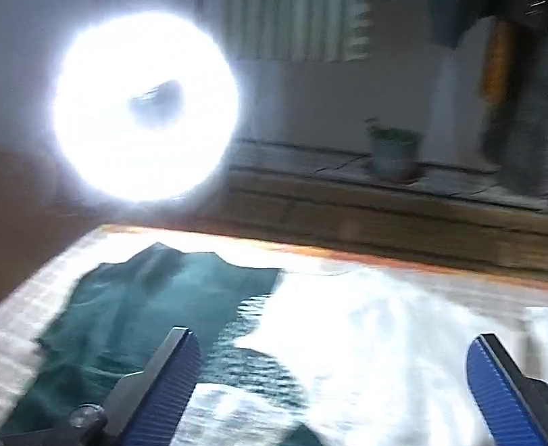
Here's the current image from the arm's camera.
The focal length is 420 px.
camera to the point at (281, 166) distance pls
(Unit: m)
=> 1.191 m.
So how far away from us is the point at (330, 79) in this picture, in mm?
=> 1438 mm.
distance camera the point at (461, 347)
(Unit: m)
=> 0.432 m.
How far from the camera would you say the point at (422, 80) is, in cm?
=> 132.0 cm.
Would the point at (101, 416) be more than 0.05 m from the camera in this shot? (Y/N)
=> Y.
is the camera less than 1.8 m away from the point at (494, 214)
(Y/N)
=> Y.
